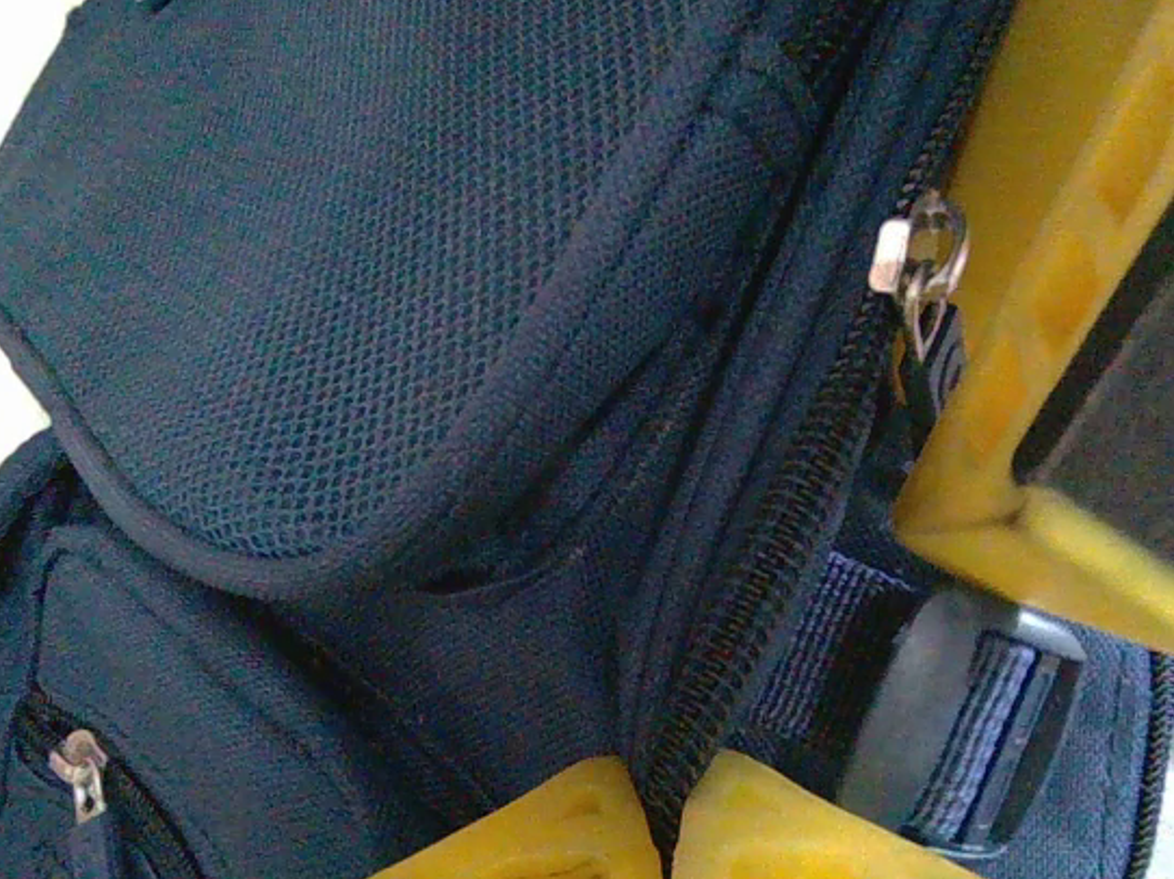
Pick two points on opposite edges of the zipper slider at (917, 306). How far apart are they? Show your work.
Actual size ≈ 2.4 cm
Endpoints: (912, 438), (922, 195)
Size in pixels = √((922 - 912)² + (438 - 195)²) = 243 px
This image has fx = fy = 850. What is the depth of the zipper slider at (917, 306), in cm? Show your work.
Distance = focal length · actual size / size in pixels = 850 · 2.4 / 243 = 8.4 cm
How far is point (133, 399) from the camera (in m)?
0.11
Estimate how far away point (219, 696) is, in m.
0.12
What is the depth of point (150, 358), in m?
0.11
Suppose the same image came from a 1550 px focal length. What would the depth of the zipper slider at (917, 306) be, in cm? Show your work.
Distance = focal length · actual size / size in pixels = 1550 · 2.4 / 243 = 15.3 cm
